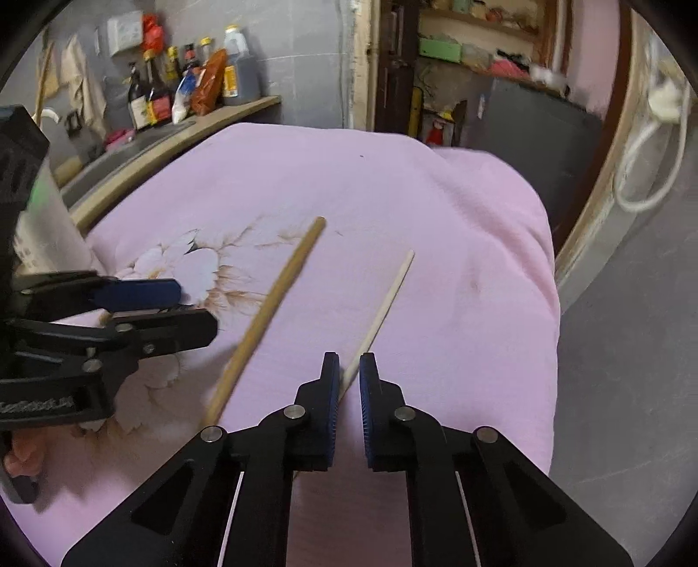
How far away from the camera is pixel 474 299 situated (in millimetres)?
152

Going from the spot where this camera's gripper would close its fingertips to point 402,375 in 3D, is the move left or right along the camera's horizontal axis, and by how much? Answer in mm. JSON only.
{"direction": "right", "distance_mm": 27}

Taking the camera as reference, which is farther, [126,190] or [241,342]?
[126,190]

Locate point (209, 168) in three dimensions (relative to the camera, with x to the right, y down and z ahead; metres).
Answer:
(-0.167, -0.150, 0.272)

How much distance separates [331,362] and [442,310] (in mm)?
75

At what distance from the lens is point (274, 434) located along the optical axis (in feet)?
0.222

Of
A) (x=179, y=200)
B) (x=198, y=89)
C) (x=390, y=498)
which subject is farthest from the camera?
(x=198, y=89)

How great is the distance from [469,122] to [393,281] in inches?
48.42

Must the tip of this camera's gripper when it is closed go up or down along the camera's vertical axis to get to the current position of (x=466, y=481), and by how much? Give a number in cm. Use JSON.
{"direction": "down", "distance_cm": 2.0}

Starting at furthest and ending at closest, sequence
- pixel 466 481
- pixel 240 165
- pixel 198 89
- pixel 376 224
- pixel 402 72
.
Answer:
pixel 402 72 → pixel 198 89 → pixel 240 165 → pixel 376 224 → pixel 466 481

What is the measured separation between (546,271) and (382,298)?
0.423 feet

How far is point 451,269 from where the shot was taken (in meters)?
0.168

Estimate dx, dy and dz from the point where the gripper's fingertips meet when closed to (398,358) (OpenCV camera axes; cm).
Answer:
(2.5, -0.2, 0.3)

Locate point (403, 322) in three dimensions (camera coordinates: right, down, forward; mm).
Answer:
(32, 17, 146)

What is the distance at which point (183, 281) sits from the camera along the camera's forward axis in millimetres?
166

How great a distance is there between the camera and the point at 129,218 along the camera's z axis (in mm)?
224

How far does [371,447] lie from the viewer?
0.224ft

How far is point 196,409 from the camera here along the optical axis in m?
0.115

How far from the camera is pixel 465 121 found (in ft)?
3.463

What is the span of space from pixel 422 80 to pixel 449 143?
21.05 inches

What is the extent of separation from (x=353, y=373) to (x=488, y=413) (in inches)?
2.85

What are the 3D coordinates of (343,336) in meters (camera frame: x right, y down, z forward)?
(-0.001, 0.024, 0.141)

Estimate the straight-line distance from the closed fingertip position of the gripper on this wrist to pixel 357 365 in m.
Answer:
0.005

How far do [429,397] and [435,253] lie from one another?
0.100m

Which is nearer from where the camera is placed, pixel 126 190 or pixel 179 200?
pixel 179 200

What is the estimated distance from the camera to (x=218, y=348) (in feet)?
0.455

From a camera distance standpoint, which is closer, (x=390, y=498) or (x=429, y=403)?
(x=390, y=498)
